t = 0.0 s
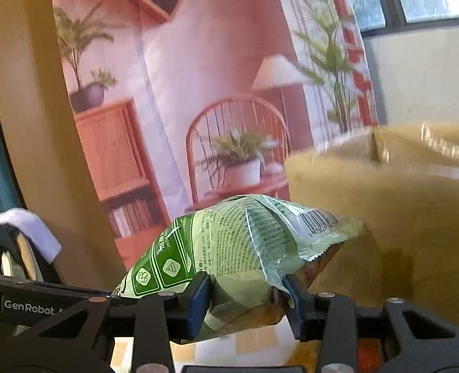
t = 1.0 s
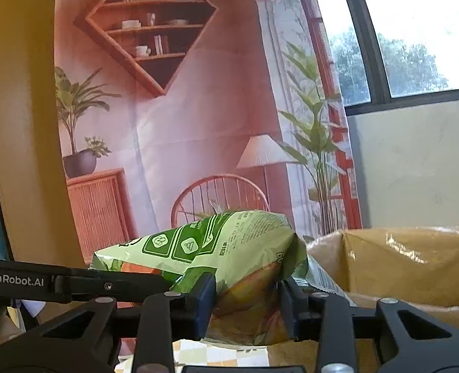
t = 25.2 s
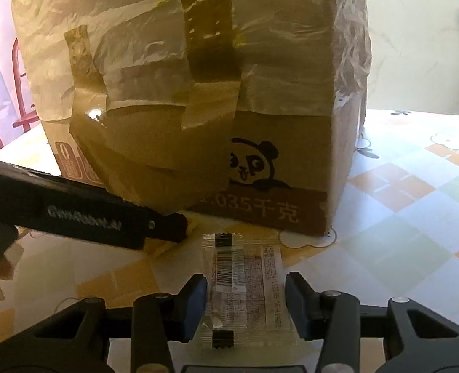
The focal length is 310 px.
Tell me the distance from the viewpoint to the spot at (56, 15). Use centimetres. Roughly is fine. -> 19
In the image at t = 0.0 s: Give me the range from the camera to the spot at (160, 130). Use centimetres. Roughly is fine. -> 105
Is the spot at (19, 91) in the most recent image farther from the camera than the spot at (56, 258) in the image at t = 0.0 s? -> no
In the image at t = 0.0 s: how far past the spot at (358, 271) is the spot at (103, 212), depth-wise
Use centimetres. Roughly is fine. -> 77
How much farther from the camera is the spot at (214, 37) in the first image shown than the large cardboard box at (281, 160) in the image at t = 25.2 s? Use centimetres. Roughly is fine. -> 88
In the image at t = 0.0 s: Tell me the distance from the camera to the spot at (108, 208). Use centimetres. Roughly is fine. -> 103
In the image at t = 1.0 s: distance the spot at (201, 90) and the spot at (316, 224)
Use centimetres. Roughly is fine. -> 75
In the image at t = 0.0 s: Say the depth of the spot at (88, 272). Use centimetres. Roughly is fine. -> 114
